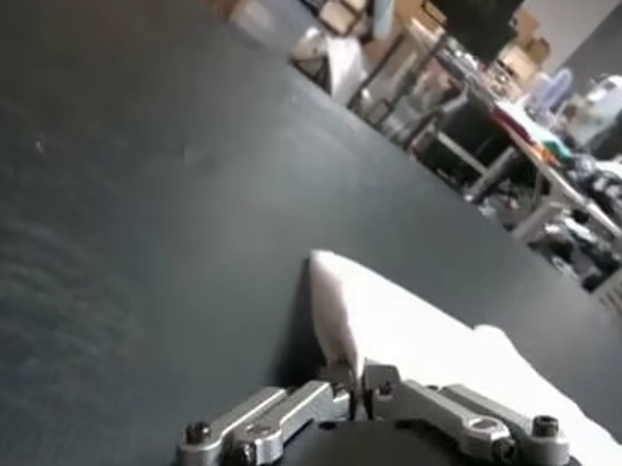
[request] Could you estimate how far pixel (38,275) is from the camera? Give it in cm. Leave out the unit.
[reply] 18.8
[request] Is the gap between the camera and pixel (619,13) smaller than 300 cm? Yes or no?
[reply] No
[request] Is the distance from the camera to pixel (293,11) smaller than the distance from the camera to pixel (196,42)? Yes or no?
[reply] No
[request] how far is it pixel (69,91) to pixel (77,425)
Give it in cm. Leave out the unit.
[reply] 18.9
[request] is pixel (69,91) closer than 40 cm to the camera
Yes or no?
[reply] Yes
